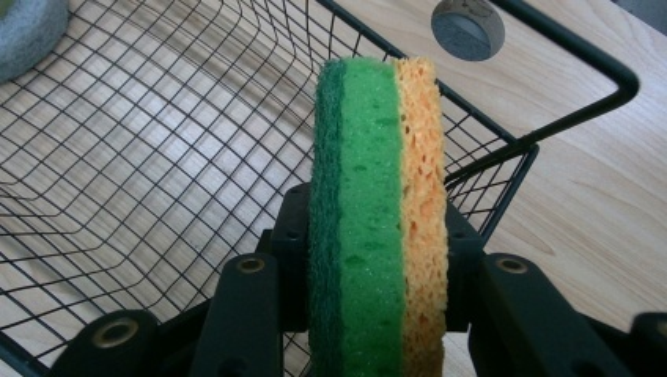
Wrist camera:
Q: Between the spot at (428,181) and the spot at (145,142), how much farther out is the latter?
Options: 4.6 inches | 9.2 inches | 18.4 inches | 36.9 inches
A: 4.6 inches
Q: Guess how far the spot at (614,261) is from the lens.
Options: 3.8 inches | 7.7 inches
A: 7.7 inches
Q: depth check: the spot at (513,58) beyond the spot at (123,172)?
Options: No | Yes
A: Yes
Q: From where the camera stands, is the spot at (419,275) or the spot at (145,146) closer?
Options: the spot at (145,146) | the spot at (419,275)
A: the spot at (419,275)
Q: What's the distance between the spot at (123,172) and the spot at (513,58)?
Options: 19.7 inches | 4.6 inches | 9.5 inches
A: 9.5 inches
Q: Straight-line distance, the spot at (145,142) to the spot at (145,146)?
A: 0.1 inches
